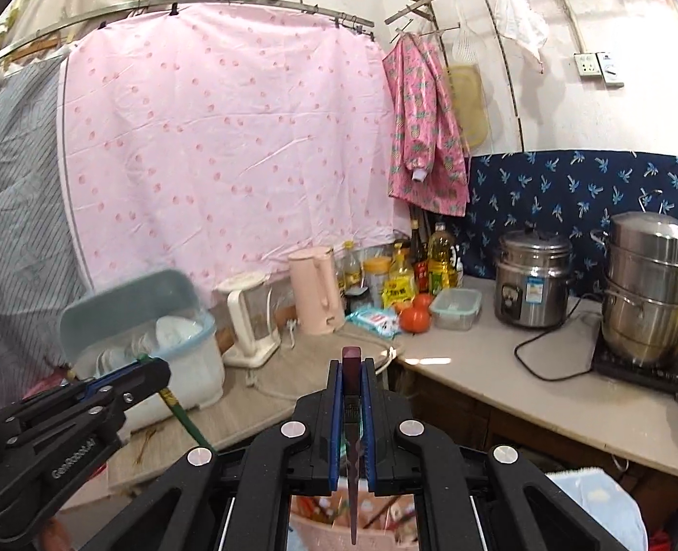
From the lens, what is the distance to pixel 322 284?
2.822ft

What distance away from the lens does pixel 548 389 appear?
1.694 ft

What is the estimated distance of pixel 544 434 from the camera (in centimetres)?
51.6

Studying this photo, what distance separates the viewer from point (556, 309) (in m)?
0.706

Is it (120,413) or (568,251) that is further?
(568,251)

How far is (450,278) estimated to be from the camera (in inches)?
41.10

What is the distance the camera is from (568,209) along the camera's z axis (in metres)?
0.772

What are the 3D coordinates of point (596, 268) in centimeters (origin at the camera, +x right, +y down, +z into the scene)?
(87.3, -4.1, 75.4)

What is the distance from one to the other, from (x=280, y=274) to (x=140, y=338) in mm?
484

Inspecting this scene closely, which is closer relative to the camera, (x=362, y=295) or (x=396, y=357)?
(x=396, y=357)

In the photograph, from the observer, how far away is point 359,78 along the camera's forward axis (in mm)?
1024

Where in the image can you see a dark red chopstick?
[353, 484]

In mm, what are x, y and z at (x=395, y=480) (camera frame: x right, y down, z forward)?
(14, 50, 61)

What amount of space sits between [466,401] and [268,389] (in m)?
0.552

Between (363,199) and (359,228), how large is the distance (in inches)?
4.72

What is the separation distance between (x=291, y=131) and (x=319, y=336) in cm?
66.4

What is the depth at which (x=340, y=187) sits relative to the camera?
1070 mm

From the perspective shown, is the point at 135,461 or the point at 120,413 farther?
the point at 135,461
